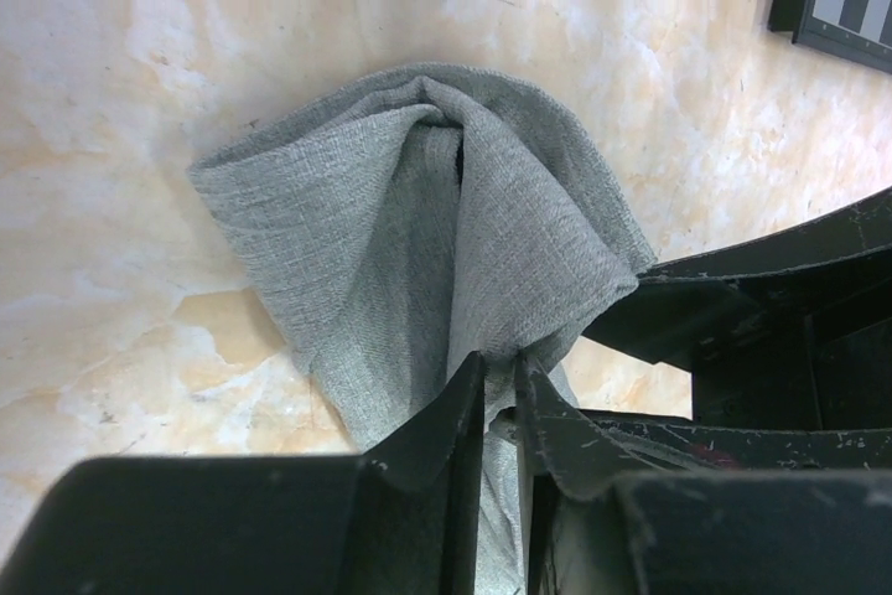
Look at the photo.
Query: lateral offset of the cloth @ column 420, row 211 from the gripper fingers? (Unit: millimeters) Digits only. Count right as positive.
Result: -25
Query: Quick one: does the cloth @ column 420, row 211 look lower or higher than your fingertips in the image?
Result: higher
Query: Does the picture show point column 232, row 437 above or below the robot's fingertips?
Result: below
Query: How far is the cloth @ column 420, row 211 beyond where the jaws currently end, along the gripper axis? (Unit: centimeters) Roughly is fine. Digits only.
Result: 5
